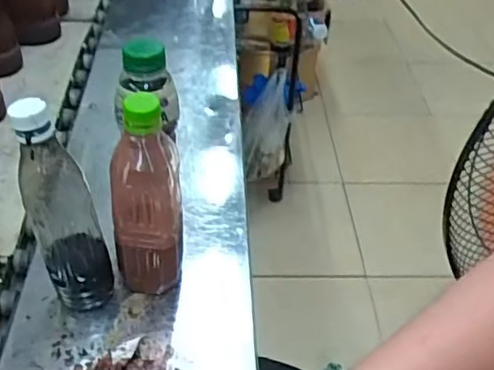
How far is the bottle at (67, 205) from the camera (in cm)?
51.5
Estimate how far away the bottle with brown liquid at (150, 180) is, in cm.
53.7
